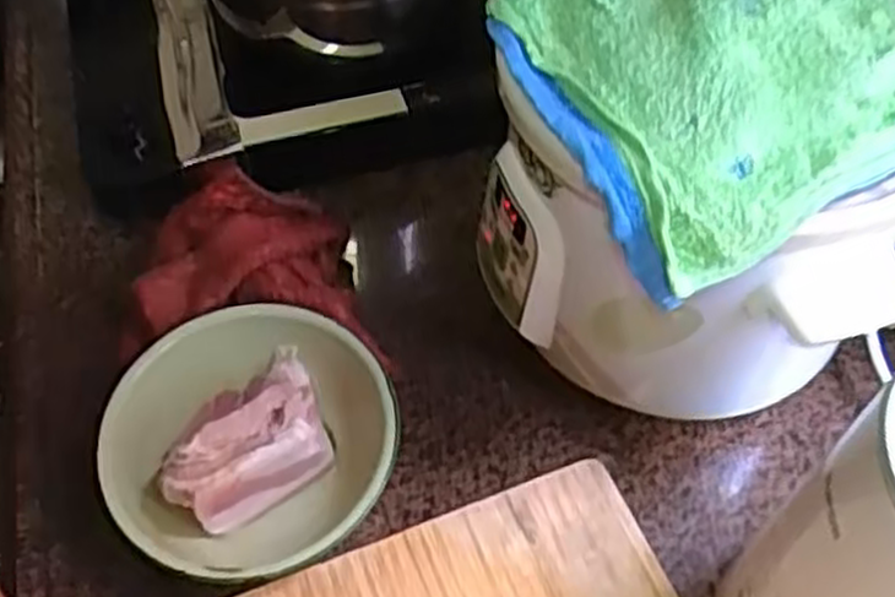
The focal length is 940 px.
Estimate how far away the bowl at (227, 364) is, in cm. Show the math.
Opposite edges: (97, 443), (399, 443)
Actual size: about 17.9 cm
Apparent size = 399 - 97 = 302 px
Distance from the camera = focal length * actual size / apparent size = 940 * 17.9 / 302 = 55.7 cm
